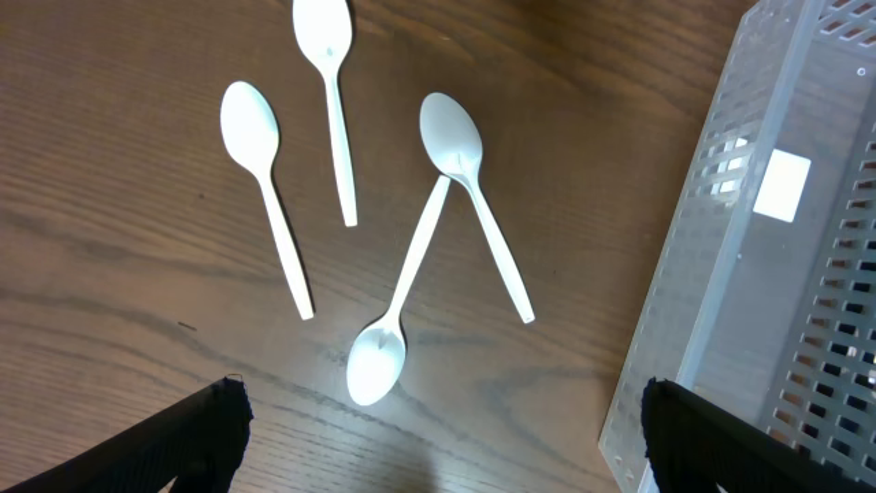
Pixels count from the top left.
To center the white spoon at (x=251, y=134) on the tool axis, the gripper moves 13 cm to the left and 1 cm up.
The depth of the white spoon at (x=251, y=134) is 30 cm.
